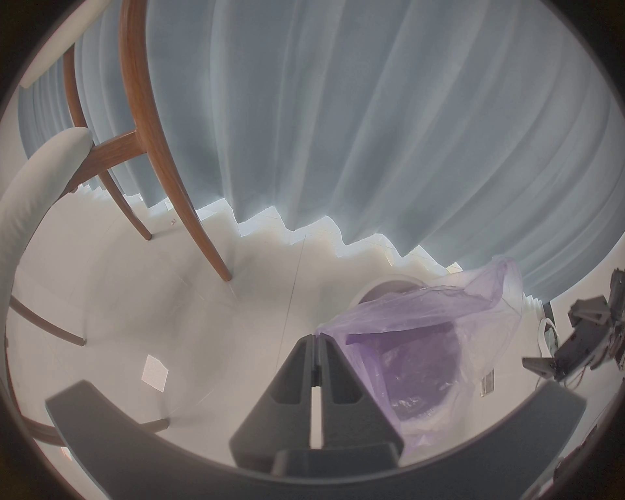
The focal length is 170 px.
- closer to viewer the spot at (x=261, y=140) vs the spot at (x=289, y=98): the spot at (x=289, y=98)
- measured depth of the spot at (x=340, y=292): 18.8 in
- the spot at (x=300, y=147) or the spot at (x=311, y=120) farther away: the spot at (x=300, y=147)
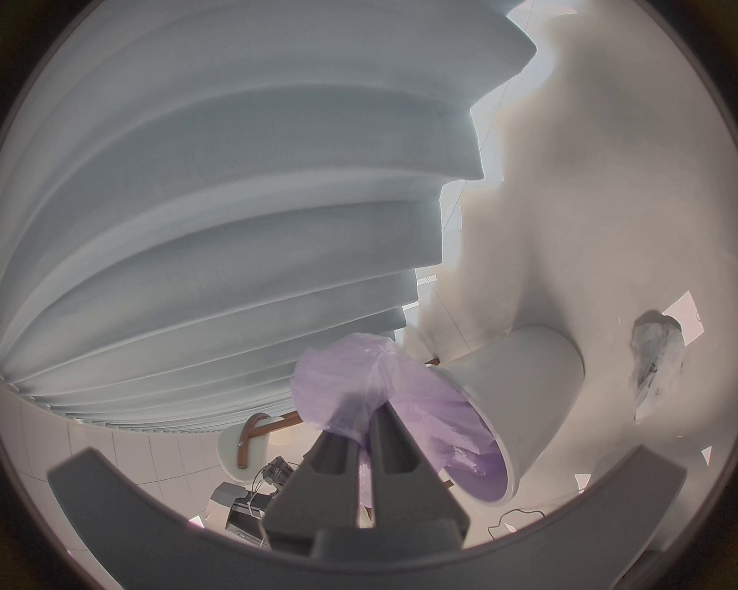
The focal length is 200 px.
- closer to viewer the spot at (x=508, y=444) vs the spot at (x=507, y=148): the spot at (x=508, y=444)
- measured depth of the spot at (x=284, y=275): 12.9 in
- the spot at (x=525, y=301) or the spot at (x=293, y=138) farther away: the spot at (x=525, y=301)
